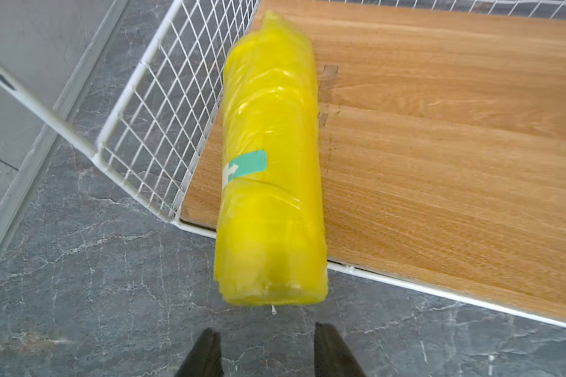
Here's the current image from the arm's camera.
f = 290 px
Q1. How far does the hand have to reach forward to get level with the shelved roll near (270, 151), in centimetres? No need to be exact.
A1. 5 cm more.

